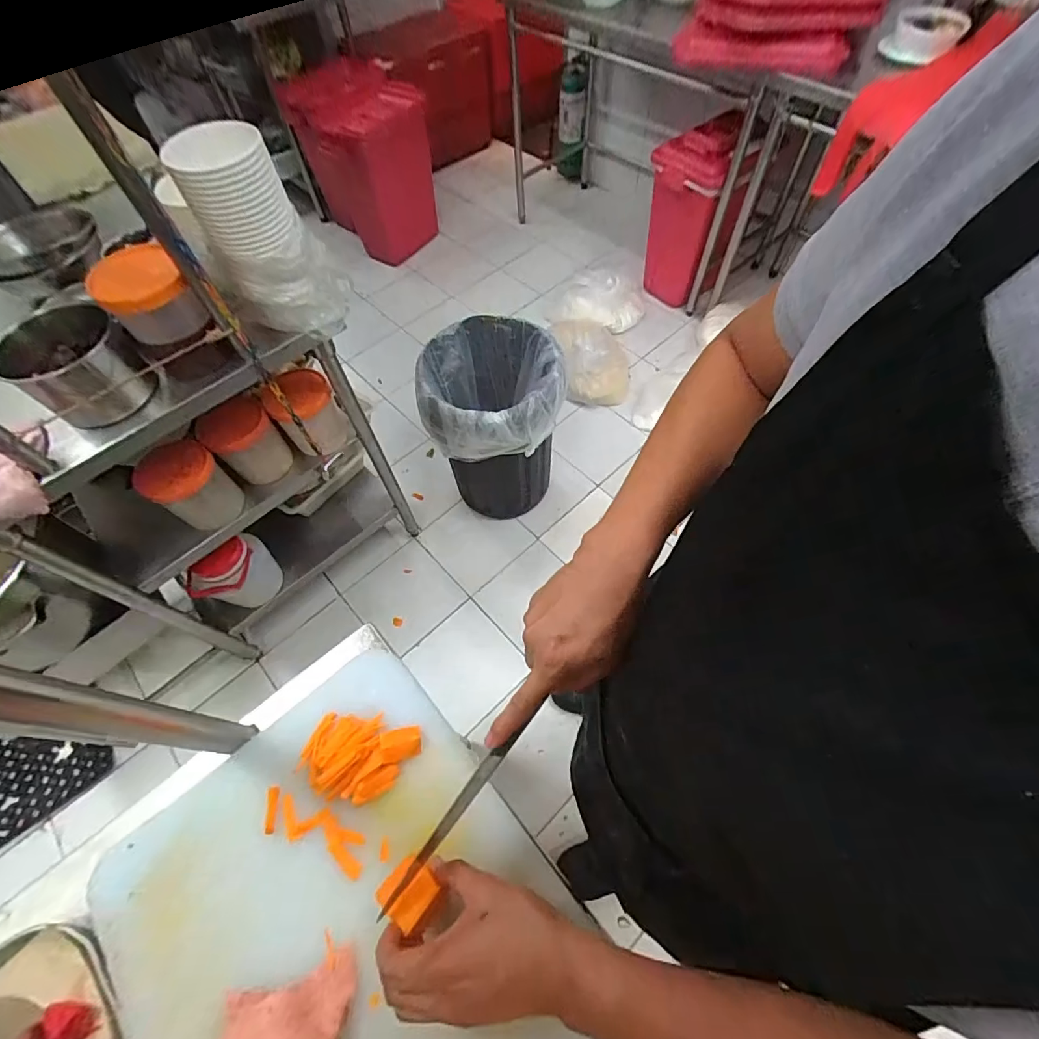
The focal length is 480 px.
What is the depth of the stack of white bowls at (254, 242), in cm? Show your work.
Opposite edges: (198, 124), (322, 336)
Actual size ~ 40.9 cm
Size in pixels = sqrt((322 - 198)**2 + (336 - 124)**2) = 246 px
Depth = focal length * actual size / size in pixels = 480 * 40.9 / 246 = 79.8 cm
